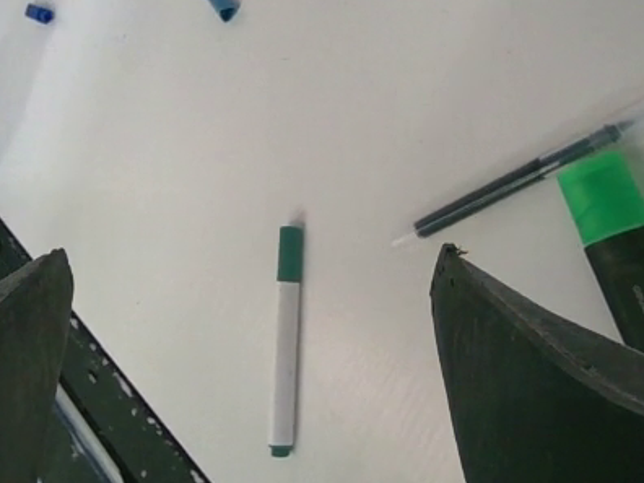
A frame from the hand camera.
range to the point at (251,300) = 409 millimetres
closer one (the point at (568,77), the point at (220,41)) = the point at (568,77)
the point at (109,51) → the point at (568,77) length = 352 millimetres
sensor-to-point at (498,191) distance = 318 millimetres
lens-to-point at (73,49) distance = 555 millimetres
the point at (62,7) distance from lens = 571 millimetres
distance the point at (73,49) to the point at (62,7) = 48 millimetres
